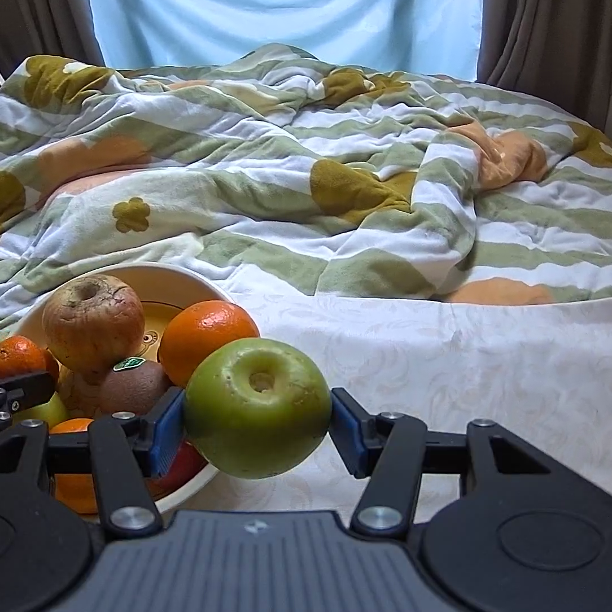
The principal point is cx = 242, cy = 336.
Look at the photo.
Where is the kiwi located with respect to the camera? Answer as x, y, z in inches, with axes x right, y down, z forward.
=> (-2.8, 2.1, 9.1)
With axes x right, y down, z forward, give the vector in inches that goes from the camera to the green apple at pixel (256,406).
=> (0.0, 1.2, 4.4)
